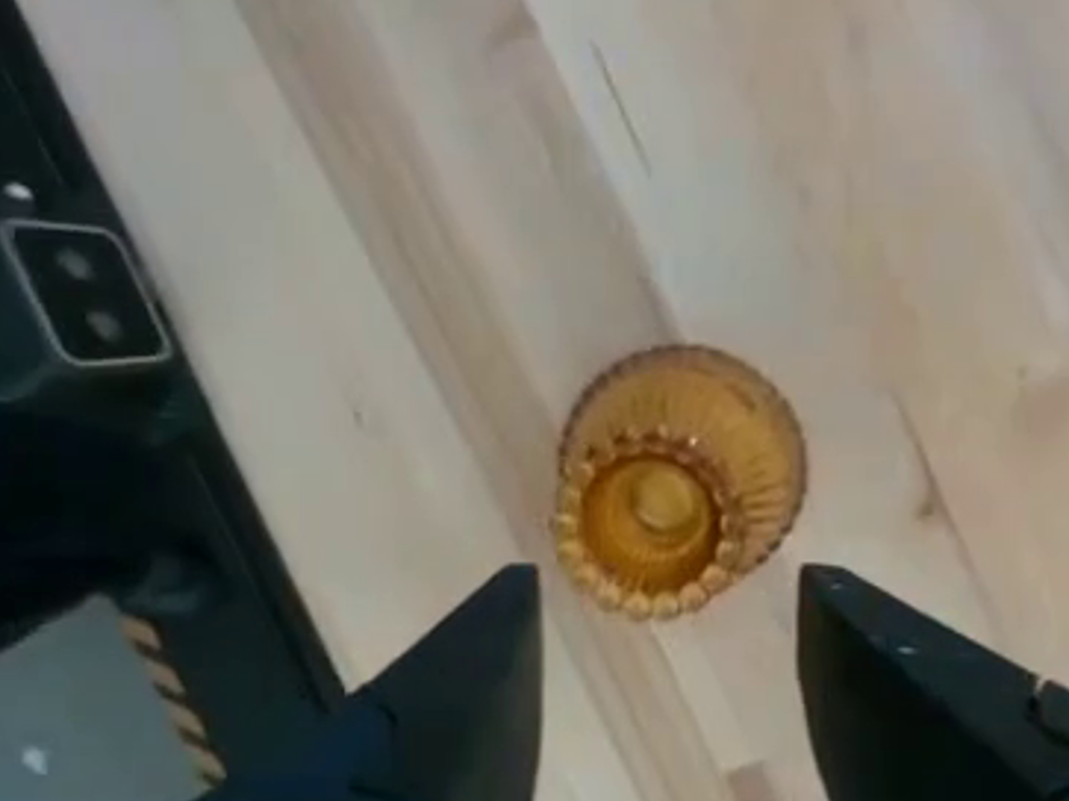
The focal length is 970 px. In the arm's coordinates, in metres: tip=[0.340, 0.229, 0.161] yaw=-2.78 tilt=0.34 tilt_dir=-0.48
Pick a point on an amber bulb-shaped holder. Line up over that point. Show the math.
Amber bulb-shaped holder: at (684, 452)
Going straight down, the gripper lands at: (751, 506)
Gap right in the picture ~ -0.013 m
Gap up in the picture ~ 0.010 m
Picture right, in the arm's axes = (cos(yaw), sin(yaw)) = (cos(-2.78), sin(-2.78)) = (-0.935, -0.354)
Picture up, in the arm's axes = (-sin(yaw), cos(yaw)) = (0.354, -0.935)
Move = gap right * picture right + gap up * picture up = -0.013 * (-0.935, -0.354) + 0.010 * (0.354, -0.935) = (0.016, -0.005) m
Target = tip + move = (0.340, 0.229) + (0.016, -0.005) = (0.356, 0.224) m
Distance to move = sqrt(0.016**2 + (-0.005)**2) = 0.017 m
Lined up to begin with (within 0.02 m)? 0.017 < 0.02, so yes
